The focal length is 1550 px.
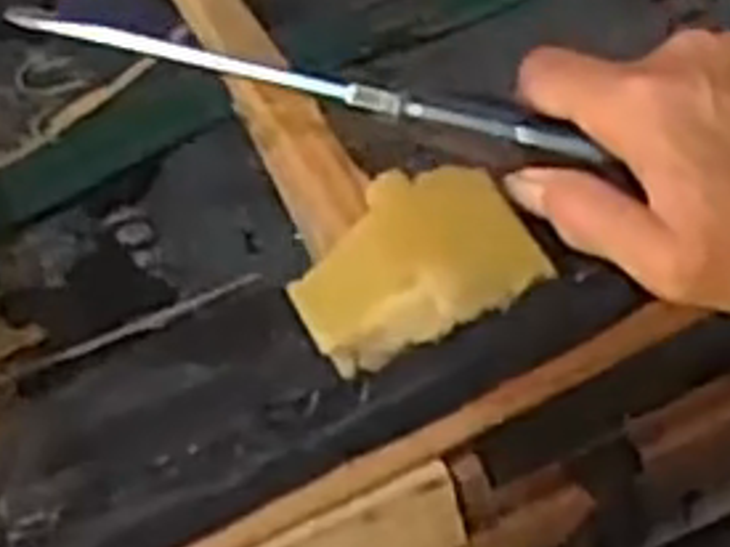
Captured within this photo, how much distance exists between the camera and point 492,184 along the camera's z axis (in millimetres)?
518

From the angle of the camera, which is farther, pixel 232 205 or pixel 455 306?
pixel 232 205

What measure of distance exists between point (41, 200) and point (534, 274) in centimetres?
42.2

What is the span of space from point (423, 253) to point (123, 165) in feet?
1.27

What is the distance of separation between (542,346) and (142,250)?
1.250 feet

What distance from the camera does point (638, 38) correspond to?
0.86 m

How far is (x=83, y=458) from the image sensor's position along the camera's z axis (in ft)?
1.58

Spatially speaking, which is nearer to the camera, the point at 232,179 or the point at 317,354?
the point at 317,354

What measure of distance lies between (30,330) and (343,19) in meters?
0.27

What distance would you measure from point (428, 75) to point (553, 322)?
39.7cm

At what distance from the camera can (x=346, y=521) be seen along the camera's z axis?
0.50m

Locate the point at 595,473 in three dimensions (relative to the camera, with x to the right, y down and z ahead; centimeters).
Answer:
(8.3, 7.2, 55.5)

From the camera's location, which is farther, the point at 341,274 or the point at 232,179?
the point at 232,179

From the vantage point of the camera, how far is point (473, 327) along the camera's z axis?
0.49 m

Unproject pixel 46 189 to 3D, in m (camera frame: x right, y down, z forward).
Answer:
(-0.175, -0.046, 0.858)

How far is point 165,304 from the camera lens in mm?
780

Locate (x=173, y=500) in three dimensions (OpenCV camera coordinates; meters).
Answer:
(-0.058, 0.069, 0.470)

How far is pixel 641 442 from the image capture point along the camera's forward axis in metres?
0.56

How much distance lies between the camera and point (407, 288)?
0.49 meters

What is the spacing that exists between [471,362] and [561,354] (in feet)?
0.10

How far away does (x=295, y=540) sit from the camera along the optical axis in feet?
1.64
